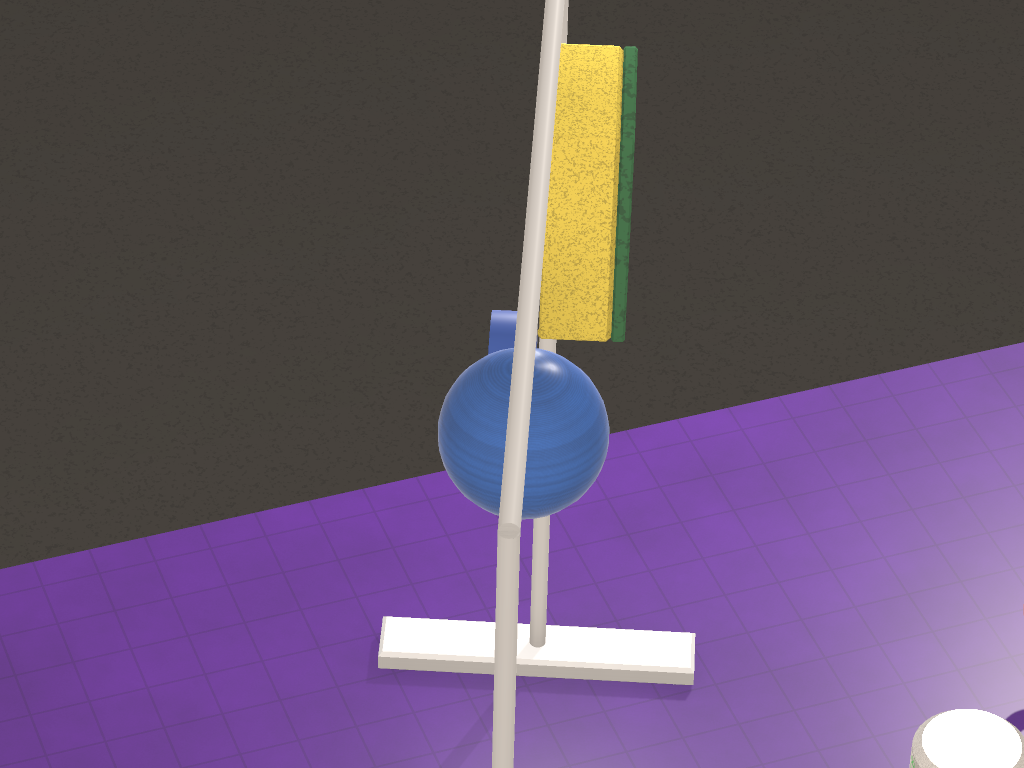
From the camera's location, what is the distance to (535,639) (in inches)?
77.11

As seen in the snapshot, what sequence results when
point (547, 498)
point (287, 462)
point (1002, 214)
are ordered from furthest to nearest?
1. point (1002, 214)
2. point (287, 462)
3. point (547, 498)

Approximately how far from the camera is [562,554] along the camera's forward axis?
6.677ft

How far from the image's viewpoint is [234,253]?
3446 millimetres

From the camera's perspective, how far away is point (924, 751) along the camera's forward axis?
68.36 inches

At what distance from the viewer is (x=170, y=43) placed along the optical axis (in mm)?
3699

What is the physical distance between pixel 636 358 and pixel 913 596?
4.387 ft

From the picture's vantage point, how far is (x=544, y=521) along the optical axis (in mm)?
1908

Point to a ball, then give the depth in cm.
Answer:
(552, 435), 147.0 cm

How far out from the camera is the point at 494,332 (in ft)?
5.260

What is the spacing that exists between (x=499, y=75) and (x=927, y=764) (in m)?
2.002

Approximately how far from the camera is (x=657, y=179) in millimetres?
3545

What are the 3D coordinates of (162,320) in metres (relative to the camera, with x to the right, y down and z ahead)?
(-0.304, -0.055, 3.369)

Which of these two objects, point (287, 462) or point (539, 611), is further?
point (287, 462)

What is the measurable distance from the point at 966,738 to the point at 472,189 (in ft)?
6.010

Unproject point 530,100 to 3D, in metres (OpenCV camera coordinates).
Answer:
(0.017, -0.267, 3.639)

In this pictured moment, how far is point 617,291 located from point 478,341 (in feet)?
5.609

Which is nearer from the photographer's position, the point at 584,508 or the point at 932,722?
the point at 932,722
